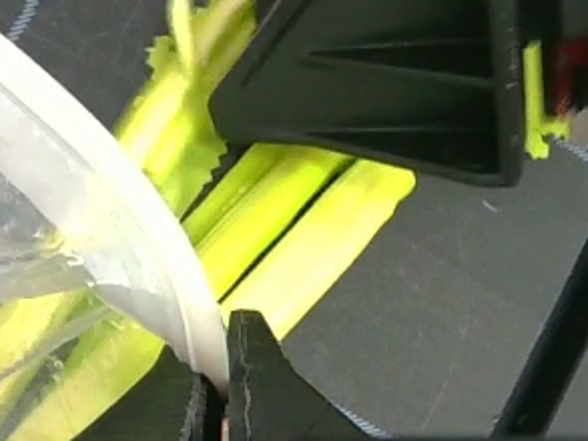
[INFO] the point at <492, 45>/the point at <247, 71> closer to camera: The point at <492, 45>.
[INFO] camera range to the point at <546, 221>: 24.9 cm.
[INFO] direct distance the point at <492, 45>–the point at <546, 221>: 11.4 cm.
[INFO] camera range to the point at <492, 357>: 24.0 cm.
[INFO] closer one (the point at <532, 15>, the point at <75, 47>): The point at <532, 15>.
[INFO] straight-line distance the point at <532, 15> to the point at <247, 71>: 6.6 cm.
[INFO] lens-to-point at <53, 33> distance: 21.9 cm.
